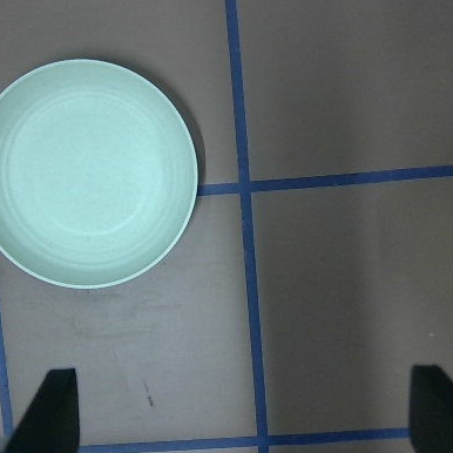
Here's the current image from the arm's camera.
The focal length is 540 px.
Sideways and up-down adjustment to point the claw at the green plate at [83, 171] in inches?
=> 4.6 inches to the left and 1.3 inches up, roughly.
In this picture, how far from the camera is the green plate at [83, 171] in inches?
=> Around 19.5 inches.
